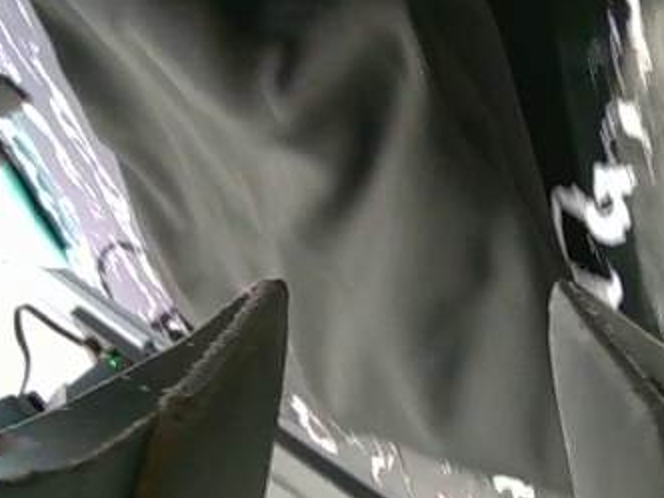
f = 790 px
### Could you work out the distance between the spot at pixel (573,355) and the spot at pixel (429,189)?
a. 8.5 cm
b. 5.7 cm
b

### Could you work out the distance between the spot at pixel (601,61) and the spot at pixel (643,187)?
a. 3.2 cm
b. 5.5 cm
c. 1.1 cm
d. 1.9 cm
a

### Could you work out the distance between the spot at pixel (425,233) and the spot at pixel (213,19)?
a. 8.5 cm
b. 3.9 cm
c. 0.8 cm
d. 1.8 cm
a

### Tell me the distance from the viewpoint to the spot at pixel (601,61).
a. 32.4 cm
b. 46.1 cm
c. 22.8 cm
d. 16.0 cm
d

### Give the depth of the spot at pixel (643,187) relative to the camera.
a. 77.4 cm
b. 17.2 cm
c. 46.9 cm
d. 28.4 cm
b

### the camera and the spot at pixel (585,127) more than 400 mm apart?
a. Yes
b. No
b

